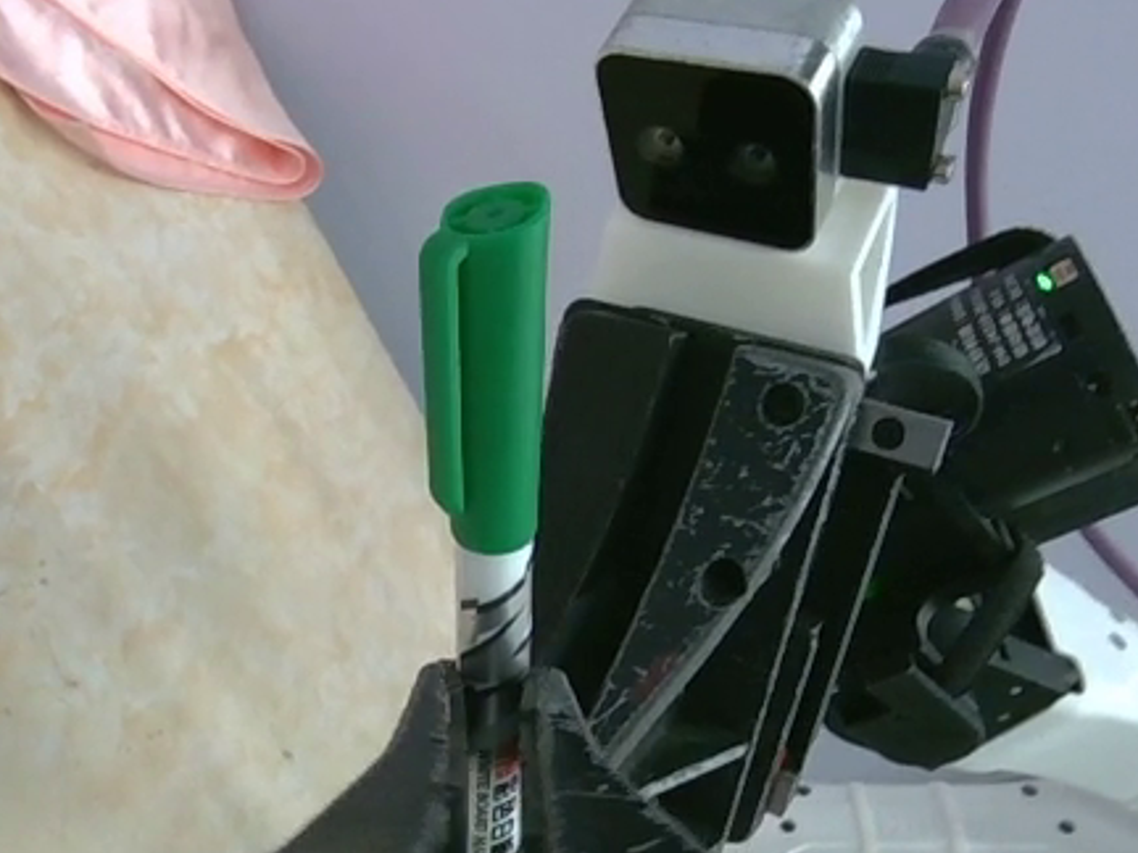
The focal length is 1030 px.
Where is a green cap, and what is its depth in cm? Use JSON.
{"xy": [486, 259], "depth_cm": 10.5}
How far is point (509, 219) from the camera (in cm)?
10.6
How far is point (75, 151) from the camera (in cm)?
47.9
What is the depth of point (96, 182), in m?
0.48
